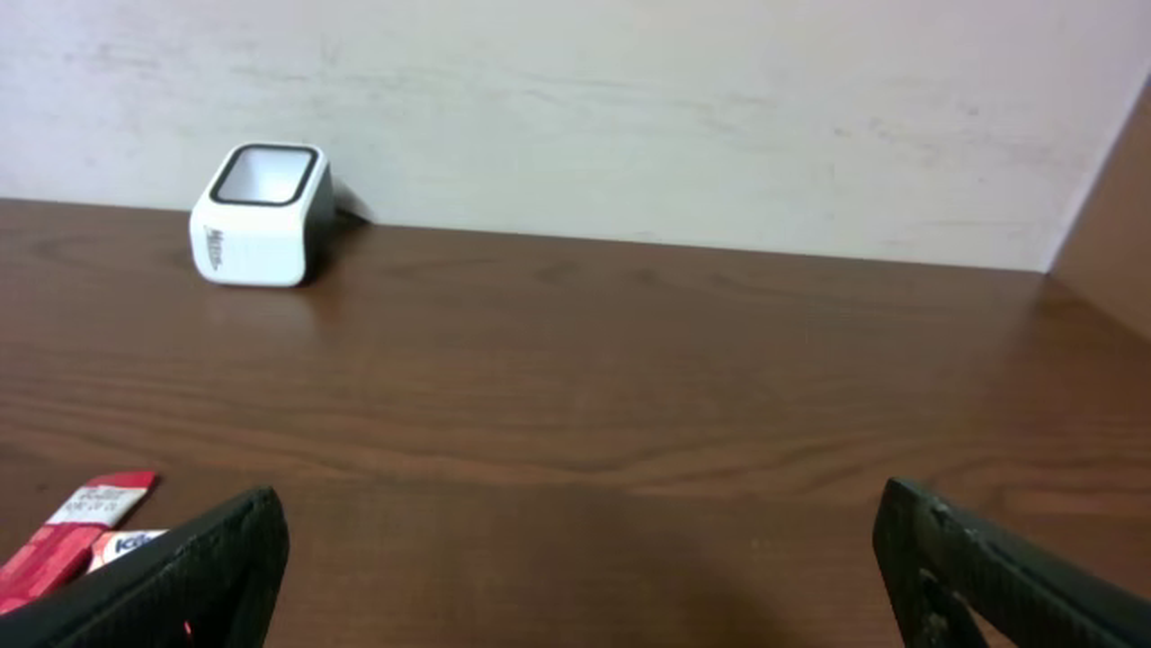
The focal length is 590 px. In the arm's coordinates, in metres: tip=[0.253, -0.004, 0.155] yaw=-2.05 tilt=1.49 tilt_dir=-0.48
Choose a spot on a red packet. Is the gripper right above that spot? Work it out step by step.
Red packet: pixel (54, 555)
Going straight down, the gripper lands: below the picture
Error right in the picture ≈ -0.216 m
Error up in the picture ≈ 0.102 m
Picture right, in the arm's axes = (cos(yaw), sin(yaw)) = (cos(-2.05), sin(-2.05)) = (-0.461, -0.887)
Picture up, in the arm's axes = (-sin(yaw), cos(yaw)) = (0.887, -0.461)
Move = error right × picture right + error up × picture up = -0.216 × (-0.461, -0.887) + 0.102 × (0.887, -0.461) = (0.190, 0.145) m
Target = tip + move = (0.253, -0.004) + (0.190, 0.145) = (0.443, 0.141) m
Length of the move = √(0.190² + 0.145²) = 0.239 m
Lined up (within 0.02 m)? 0.239 ≥ 0.02, so no
